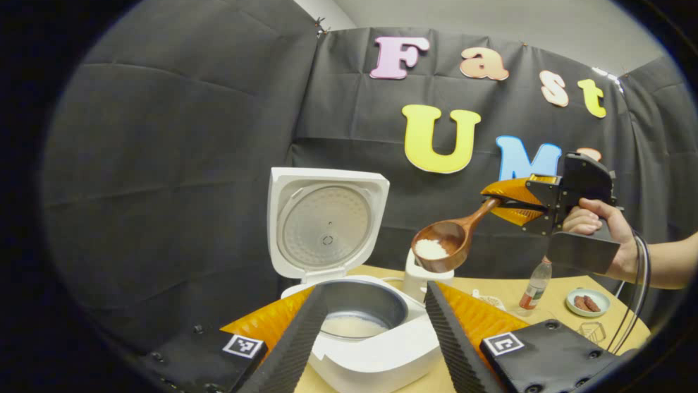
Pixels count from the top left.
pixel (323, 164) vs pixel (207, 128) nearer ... Pixel (207, 128)
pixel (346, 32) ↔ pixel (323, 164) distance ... 94 cm
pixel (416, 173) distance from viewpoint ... 95 cm
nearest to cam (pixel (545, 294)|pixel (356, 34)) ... Pixel (545, 294)
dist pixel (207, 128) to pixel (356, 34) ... 102 cm
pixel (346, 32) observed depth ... 101 cm
